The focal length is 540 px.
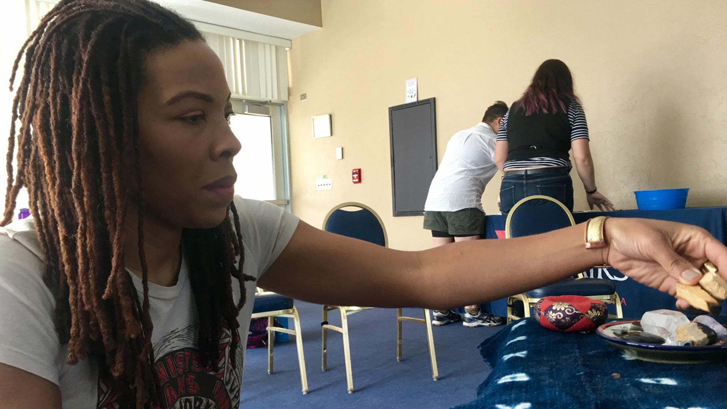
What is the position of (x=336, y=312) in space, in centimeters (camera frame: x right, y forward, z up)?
(-23, 445, -89)

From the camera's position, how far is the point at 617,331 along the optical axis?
1.02 metres

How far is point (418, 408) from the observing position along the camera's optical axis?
2188 millimetres

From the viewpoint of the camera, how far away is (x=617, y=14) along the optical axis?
139 inches

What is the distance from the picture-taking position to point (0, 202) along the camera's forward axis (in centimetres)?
436

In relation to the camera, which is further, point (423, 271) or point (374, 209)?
point (374, 209)

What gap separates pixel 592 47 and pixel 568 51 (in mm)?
164

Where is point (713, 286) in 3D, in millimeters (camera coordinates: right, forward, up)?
(455, 703, -106)

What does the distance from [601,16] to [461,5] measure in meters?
1.19

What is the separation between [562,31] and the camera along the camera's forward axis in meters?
3.79

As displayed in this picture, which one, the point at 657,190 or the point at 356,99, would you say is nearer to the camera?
the point at 657,190

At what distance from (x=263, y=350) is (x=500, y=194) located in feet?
5.54

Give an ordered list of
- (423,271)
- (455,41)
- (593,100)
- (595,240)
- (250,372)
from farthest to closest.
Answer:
(455,41)
(593,100)
(250,372)
(423,271)
(595,240)

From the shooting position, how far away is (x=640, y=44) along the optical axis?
346 centimetres

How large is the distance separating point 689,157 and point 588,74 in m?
0.85

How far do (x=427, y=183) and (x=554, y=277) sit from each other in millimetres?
3890

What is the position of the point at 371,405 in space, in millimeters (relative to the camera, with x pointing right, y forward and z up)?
(34, 2244, -834)

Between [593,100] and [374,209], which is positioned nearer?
[593,100]

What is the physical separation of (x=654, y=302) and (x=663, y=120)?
4.09 feet

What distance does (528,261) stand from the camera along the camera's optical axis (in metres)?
0.84

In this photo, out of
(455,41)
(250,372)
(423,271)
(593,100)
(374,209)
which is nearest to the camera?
(423,271)

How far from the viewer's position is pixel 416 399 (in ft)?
7.50

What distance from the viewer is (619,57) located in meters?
3.55
